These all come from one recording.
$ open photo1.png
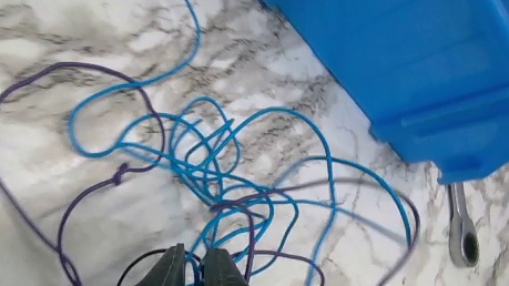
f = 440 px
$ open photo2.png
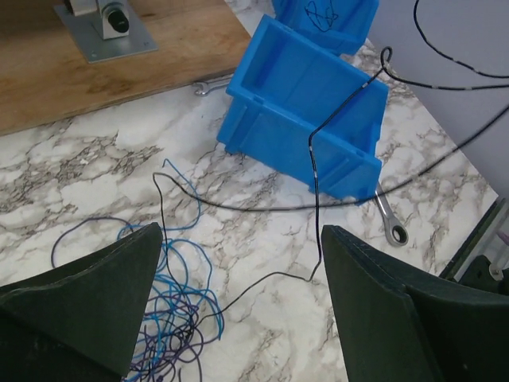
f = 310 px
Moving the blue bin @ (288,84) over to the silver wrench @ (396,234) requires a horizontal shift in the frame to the right.
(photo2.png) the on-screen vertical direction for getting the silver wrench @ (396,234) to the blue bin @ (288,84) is up
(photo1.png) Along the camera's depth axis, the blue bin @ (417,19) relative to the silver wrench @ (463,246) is closer.
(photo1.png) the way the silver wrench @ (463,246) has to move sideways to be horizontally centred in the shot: left.
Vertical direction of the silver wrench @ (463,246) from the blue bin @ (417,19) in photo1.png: down
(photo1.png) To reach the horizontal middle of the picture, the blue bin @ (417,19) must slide left.
